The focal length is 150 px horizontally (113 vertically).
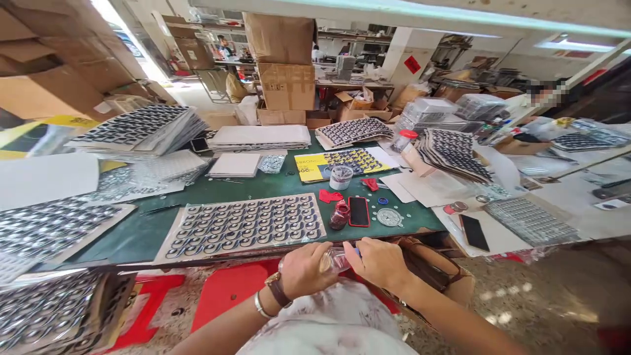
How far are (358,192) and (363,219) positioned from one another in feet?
0.58

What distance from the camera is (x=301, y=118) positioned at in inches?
84.32

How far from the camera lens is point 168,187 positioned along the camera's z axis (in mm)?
716

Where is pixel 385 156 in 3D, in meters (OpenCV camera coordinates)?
(0.394, -0.156, 0.944)

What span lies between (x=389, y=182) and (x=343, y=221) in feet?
1.37

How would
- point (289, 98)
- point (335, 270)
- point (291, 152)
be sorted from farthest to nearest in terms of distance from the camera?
point (289, 98)
point (291, 152)
point (335, 270)

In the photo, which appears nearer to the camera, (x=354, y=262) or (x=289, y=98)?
(x=354, y=262)

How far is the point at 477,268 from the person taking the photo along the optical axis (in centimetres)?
129.7

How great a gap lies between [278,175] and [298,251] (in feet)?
1.87

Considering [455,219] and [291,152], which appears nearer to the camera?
[455,219]

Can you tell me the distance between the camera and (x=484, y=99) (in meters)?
1.03

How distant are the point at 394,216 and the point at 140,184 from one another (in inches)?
46.07

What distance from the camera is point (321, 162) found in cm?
86.4

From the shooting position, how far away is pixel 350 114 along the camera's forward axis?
2.23m

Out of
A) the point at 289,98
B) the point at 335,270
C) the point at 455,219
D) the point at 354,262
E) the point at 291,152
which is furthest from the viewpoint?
the point at 289,98

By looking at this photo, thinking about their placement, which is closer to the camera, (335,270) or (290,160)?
(335,270)

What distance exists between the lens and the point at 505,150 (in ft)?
3.80

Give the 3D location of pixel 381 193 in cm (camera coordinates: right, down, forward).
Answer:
(29.0, 11.5, 74.2)

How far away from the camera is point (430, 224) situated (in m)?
0.64

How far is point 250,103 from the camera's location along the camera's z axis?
6.992ft

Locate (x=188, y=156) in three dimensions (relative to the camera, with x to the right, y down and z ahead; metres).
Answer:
(-0.680, -0.126, 0.782)

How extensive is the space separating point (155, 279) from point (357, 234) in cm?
121.1

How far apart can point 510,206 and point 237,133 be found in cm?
152.5
